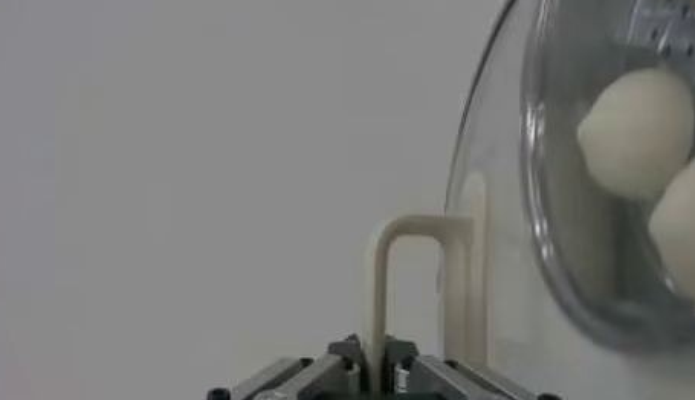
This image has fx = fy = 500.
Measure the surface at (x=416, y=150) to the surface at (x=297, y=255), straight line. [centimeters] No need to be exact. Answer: 17
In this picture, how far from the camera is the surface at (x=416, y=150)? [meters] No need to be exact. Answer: 0.54
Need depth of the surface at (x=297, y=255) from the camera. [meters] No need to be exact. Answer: 0.54
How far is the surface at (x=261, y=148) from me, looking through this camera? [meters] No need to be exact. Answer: 0.55
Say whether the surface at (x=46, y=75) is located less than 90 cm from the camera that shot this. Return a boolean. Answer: True
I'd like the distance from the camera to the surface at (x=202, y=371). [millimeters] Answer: 530
